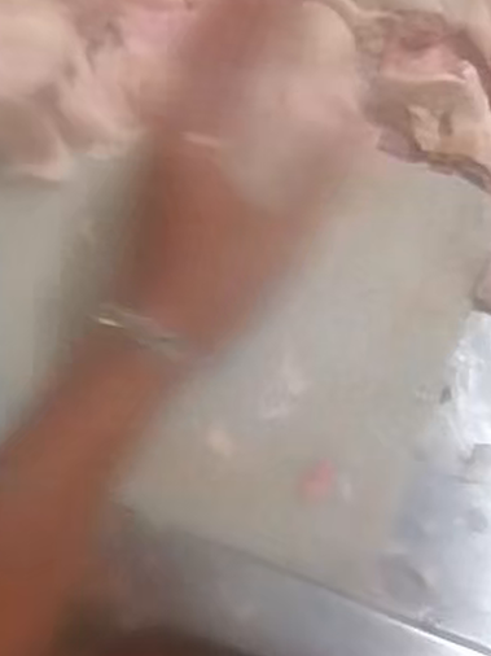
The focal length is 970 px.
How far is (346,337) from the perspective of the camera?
21.06 inches

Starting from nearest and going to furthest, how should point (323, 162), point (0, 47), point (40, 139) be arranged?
point (323, 162) → point (0, 47) → point (40, 139)

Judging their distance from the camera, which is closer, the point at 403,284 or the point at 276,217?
the point at 276,217

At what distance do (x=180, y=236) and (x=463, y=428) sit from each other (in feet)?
0.737

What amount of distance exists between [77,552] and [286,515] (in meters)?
0.166

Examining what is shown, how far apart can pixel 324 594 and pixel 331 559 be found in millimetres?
20

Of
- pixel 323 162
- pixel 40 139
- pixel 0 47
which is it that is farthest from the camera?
pixel 40 139

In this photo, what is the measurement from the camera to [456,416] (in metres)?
0.544

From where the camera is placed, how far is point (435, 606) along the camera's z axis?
530 mm

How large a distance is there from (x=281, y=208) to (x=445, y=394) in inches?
7.35

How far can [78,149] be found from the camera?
57.3 centimetres

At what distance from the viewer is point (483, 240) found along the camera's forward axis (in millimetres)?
547

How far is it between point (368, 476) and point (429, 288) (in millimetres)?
110

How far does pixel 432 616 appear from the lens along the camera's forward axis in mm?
529

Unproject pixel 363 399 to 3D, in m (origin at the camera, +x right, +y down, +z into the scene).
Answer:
(0.065, 0.040, 0.533)

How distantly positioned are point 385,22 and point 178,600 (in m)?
0.347

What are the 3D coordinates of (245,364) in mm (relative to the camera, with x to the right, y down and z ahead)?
(0, 21, 544)

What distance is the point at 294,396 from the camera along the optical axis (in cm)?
54.0

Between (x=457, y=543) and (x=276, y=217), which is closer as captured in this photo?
(x=276, y=217)

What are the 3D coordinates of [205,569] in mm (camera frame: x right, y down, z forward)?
(-23, 137, 539)

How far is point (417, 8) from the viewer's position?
21.84 inches

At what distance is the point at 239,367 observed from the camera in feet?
1.787
